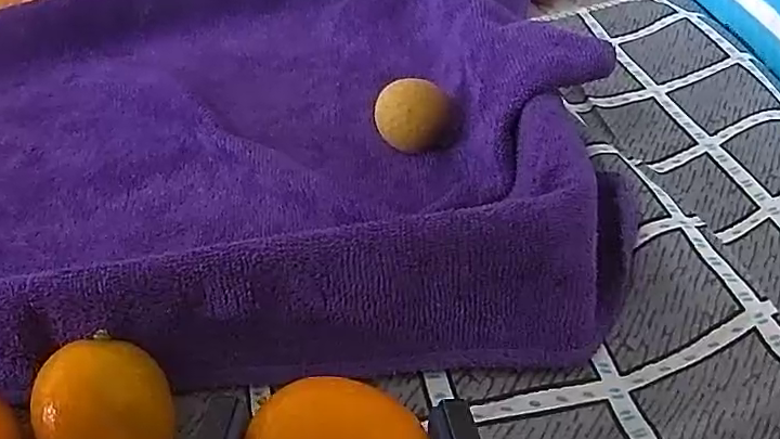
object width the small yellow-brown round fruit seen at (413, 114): 2.5 cm.
